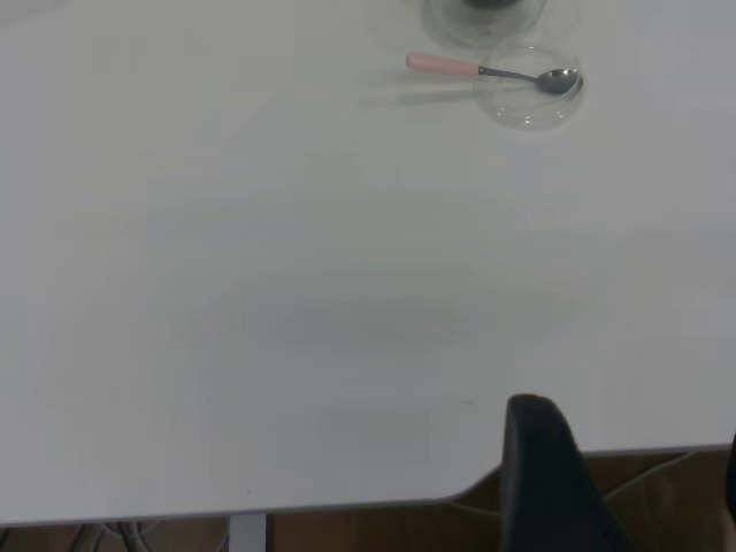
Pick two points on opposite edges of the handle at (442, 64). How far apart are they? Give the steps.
Real size ≈ 6.2 cm
Endpoints: (406, 60), (479, 69)
Size in the image = √((479 - 406)² + (69 - 60)²) = 74 px
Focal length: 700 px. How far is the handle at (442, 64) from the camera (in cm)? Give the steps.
Depth = focal length × real size / size in the image = 700 × 6.2 / 74 = 58.6 cm
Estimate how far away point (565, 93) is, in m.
0.584
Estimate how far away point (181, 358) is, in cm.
49.3
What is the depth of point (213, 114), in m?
0.586
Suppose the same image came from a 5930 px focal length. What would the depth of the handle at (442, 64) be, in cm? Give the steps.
Depth = focal length × real size / size in the image = 5930 × 6.2 / 74 = 496.8 cm
